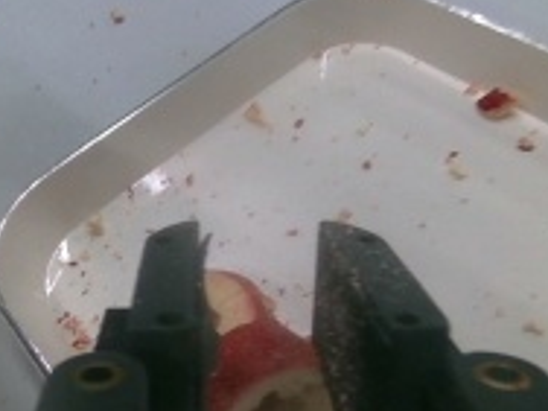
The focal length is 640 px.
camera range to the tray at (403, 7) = 20.1 cm
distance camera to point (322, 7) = 20.6 cm
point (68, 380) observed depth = 6.5 cm
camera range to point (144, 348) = 7.2 cm
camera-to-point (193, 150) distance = 19.2 cm
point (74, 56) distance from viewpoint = 23.5 cm
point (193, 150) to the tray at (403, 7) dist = 7.7 cm
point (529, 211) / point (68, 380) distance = 13.0 cm
